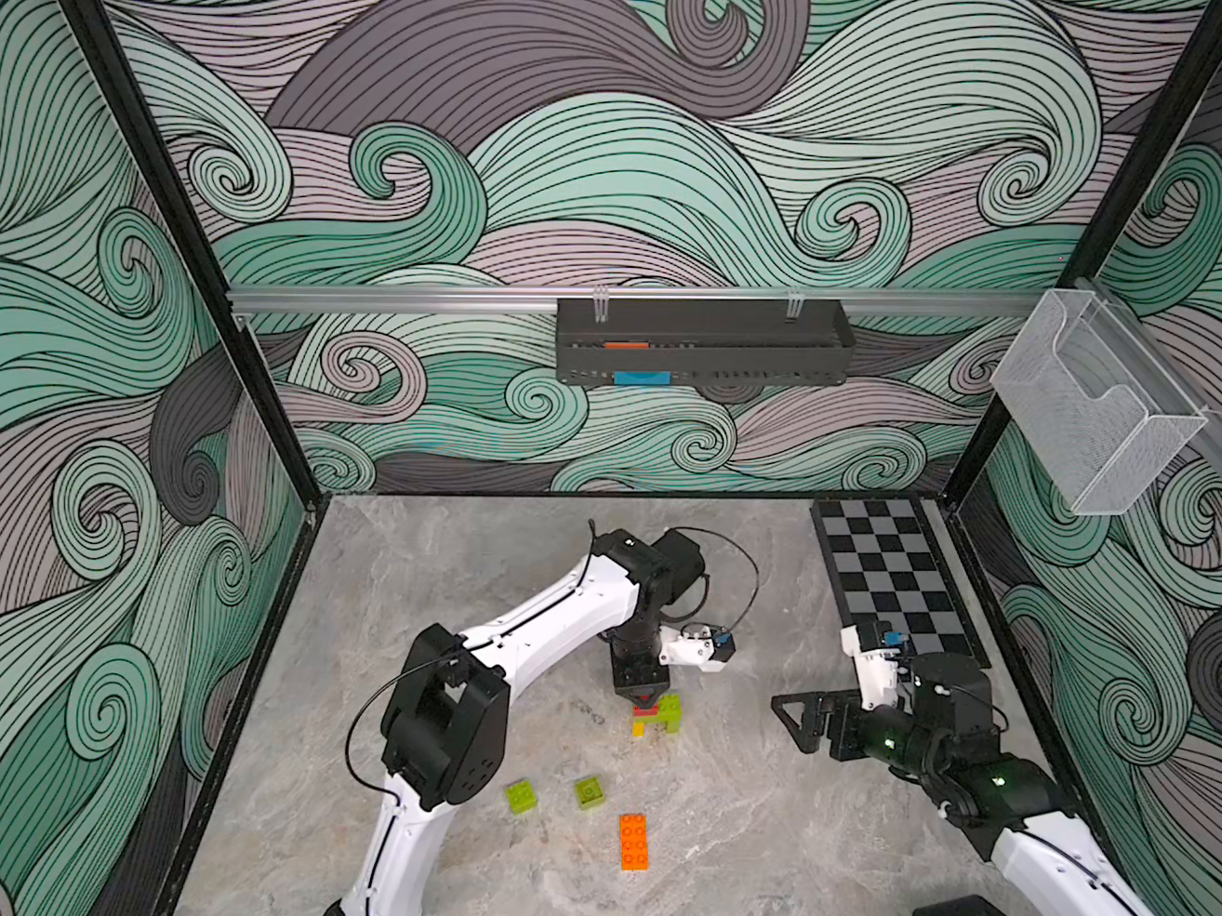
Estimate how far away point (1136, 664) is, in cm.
86.5
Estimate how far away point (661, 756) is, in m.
0.920
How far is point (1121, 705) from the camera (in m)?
0.890
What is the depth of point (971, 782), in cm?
56.9
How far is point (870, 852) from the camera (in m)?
0.841
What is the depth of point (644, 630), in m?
0.745
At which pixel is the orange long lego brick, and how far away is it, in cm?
(634, 834), 84.9 cm
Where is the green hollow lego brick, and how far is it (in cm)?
(591, 792), 87.0 cm
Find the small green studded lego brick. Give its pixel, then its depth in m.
(521, 796), 0.868 m
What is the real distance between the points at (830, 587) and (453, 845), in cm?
68.9
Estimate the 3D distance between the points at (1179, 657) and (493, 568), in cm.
94.2
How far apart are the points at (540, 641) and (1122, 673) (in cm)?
80.1
